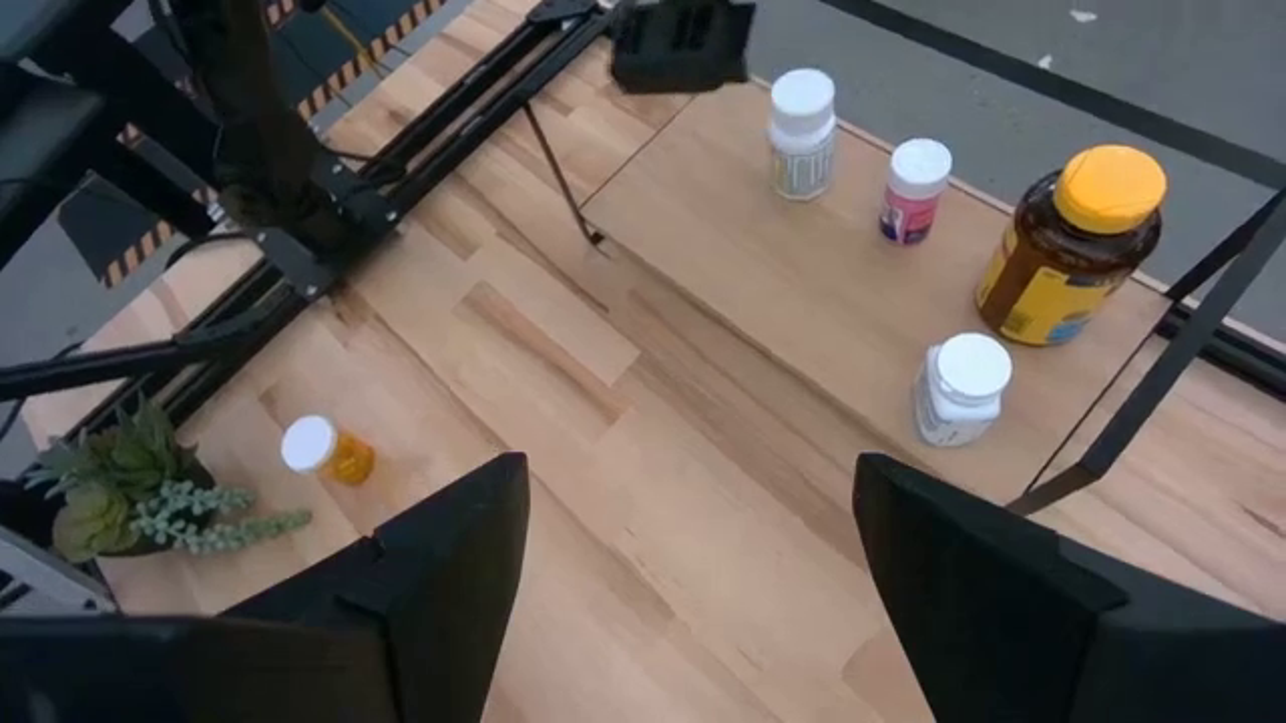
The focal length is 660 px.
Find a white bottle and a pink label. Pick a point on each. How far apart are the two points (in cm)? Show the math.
White bottle: at (967, 372), depth ≈ 36.6 cm
Pink label: at (909, 213), depth ≈ 46.2 cm
Difference in the image plane ≈ 11.2 cm
Depth difference = 46.2 - 36.6 = 9.6 cm
Distance = √(difference in the image plane² + depth difference²) = √(11.2² + 9.6²) = 14.8 cm
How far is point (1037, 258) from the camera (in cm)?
36.9
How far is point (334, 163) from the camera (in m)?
0.699
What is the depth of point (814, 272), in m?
0.508
